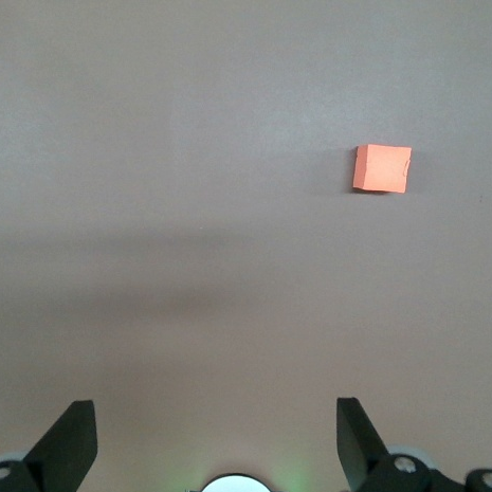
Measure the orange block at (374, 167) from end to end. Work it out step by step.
Real size ≈ 7.1 cm
Edge pixels: (355, 166), (406, 170)
Apparent size = √((406 - 355)² + (170 - 166)²) = 51 px
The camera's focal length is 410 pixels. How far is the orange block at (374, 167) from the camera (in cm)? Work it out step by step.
Distance = focal length · real size / apparent size = 410 · 7.1 / 51 = 57.1 cm
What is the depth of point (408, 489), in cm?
9.5
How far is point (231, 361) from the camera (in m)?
0.694
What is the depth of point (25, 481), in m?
0.100
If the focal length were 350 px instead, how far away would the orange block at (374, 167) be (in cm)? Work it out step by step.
Distance = focal length · real size / apparent size = 350 · 7.1 / 51 = 48.7 cm
